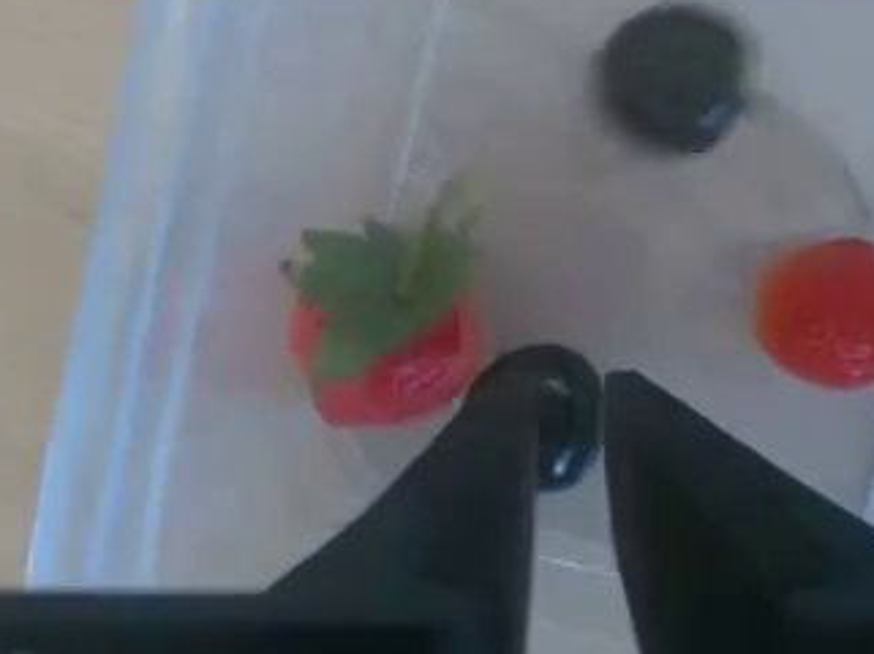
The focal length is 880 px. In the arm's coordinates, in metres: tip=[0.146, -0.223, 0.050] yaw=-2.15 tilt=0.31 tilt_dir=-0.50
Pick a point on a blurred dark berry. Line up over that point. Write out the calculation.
Blurred dark berry: at (673, 74)
Where the gripper would land: (555, 350)
Offset right in the image ≈ 0.021 m
Offset up in the image ≈ 0.052 m
Image right, in the arm's axes = (cos(yaw), sin(yaw)) = (cos(-2.15), sin(-2.15)) = (-0.547, -0.837)
Image up, in the arm's axes = (-sin(yaw), cos(yaw)) = (0.837, -0.547)
Move = offset right × image right + offset up × image up = 0.021 × (-0.547, -0.837) + 0.052 × (0.837, -0.547) = (0.032, -0.046) m
Target = tip + move = (0.146, -0.223) + (0.032, -0.046) = (0.178, -0.269) m
Length of the move = √(0.032² + (-0.046)²) = 0.056 m
Lined up already (within 0.02 m)? 0.056 ≥ 0.02, so no
